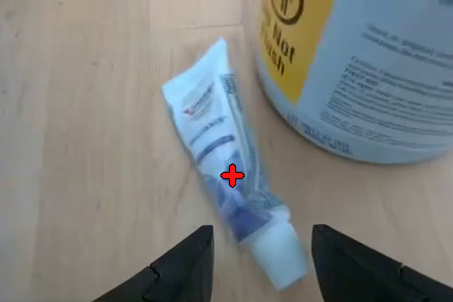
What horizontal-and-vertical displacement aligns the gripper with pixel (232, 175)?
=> 10 mm left, 18 mm up
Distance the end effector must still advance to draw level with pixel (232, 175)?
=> 14 mm
